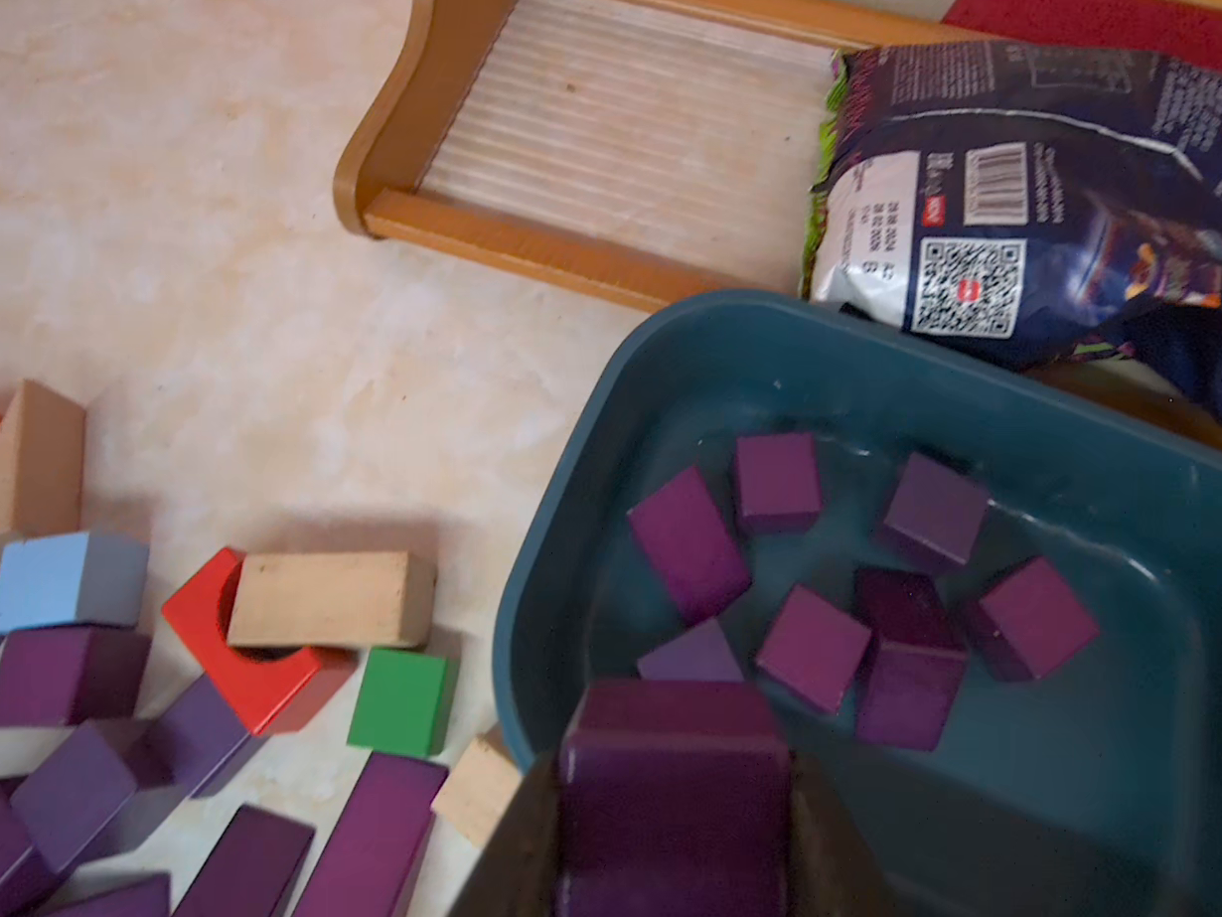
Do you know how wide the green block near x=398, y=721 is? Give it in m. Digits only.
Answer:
0.032
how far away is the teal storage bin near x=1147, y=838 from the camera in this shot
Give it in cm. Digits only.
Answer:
22.6
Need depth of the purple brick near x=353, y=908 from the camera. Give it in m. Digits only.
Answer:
0.210
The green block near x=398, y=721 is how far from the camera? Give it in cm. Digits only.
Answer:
23.2
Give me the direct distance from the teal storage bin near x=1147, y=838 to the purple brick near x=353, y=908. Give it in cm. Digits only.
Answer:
26.2
